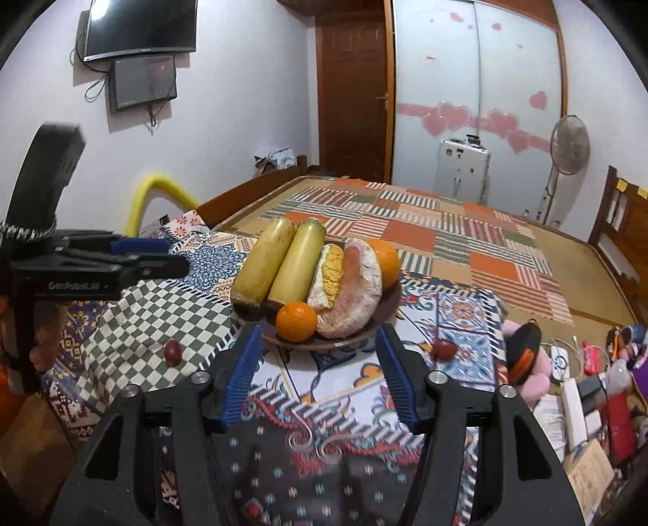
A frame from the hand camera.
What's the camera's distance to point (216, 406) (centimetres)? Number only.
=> 6.1
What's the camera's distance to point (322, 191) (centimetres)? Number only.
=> 117.8
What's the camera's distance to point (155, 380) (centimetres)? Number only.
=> 19.3
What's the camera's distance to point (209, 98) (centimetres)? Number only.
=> 126.3
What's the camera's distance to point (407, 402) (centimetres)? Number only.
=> 6.5
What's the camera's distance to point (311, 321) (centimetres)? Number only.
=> 21.1
